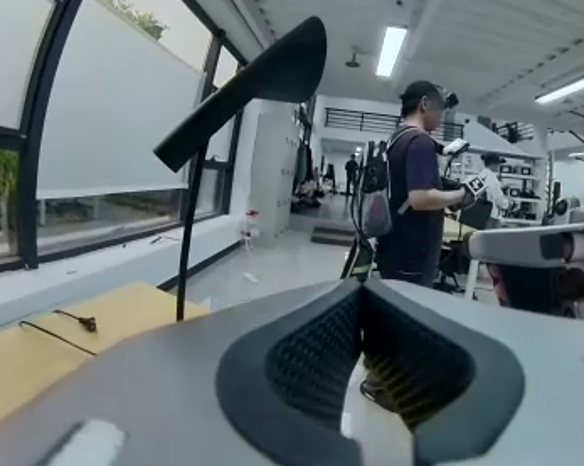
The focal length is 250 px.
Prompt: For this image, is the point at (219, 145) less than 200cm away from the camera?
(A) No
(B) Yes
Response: A

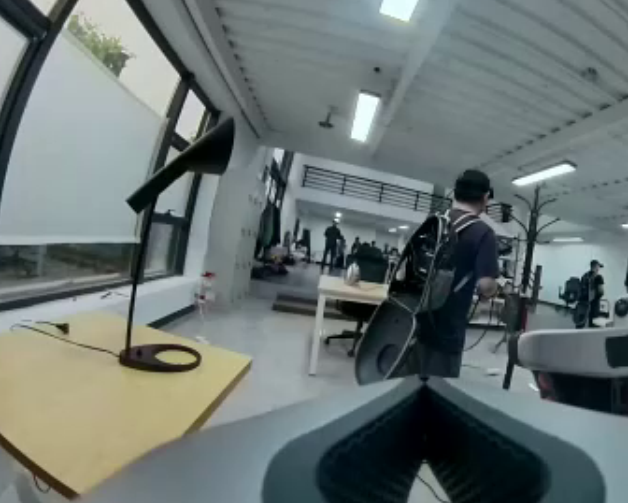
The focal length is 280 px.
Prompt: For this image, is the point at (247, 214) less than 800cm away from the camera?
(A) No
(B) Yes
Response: B

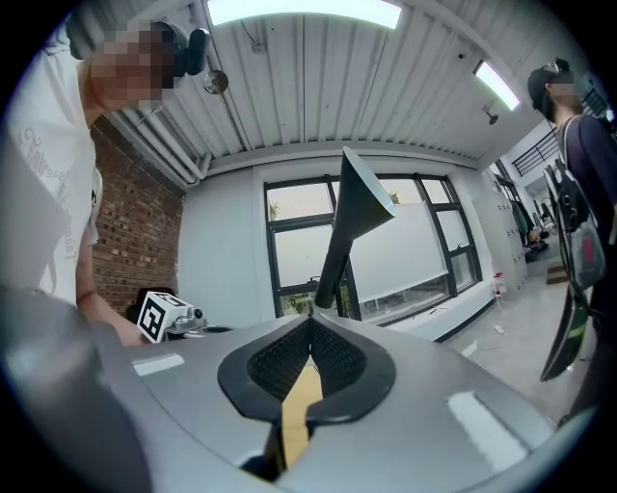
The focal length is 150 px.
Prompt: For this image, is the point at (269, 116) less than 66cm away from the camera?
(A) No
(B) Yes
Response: A

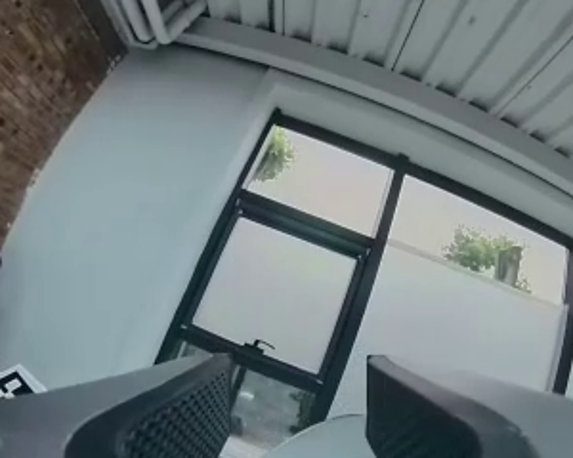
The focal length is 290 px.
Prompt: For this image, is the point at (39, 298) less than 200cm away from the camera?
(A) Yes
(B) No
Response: A

